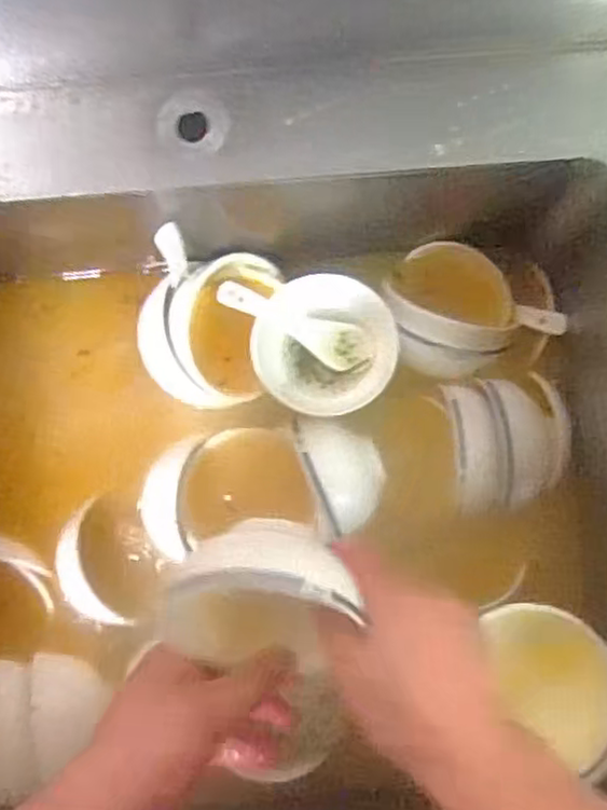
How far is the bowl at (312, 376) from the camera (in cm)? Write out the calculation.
Edges: (250, 344), (400, 344)
Real span across the view: about 11.7 cm
Apparent span = 400 - 250 = 150 px
Focal length: about 750 px
Depth = focal length * real span / apparent span = 750 * 11.7 / 150 = 58.5 cm
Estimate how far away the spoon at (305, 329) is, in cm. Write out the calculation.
Edges: (216, 299), (372, 356)
Real span across the view: about 13.1 cm
Apparent span = sqrt((372 - 216)^2 + (356 - 299)^2) = 166 px
Depth = focal length * real span / apparent span = 750 * 13.1 / 166 = 59.2 cm
